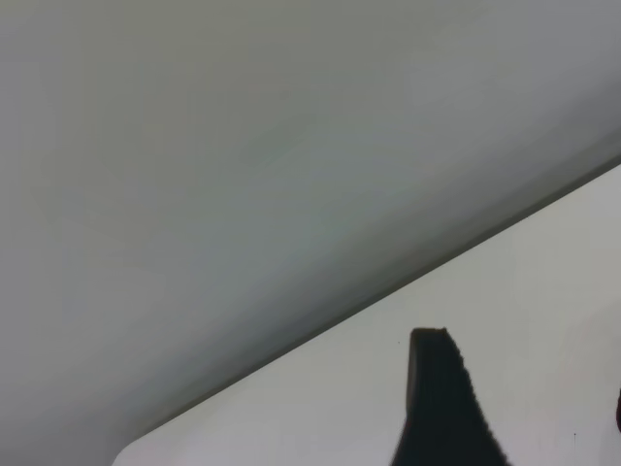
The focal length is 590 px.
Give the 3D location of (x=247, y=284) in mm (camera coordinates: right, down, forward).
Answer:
(-61, 39, 521)

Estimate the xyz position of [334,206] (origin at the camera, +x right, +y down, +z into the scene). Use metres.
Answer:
(0.014, -0.028, 0.492)

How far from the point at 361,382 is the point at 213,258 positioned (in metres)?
0.15

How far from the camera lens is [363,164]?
0.47 m

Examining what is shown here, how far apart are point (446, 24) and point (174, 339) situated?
34.8cm

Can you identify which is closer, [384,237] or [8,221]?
[8,221]

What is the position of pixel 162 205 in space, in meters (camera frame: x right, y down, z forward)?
(-0.113, -0.025, 0.435)

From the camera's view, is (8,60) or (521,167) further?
(521,167)

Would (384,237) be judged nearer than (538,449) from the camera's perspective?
No

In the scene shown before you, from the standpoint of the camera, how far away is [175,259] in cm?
47.3

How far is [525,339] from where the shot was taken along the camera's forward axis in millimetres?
420

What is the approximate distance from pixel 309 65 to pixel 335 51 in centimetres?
2.0

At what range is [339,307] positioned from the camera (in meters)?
0.59

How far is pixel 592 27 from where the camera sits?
454 millimetres

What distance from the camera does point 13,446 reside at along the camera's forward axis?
595mm

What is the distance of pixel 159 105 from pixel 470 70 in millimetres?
227

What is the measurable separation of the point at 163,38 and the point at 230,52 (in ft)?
0.14

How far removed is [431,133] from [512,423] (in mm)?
224

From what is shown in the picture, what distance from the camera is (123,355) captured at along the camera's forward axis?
53.4 centimetres

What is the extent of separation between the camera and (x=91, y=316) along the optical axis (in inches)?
19.17

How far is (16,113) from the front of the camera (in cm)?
35.2
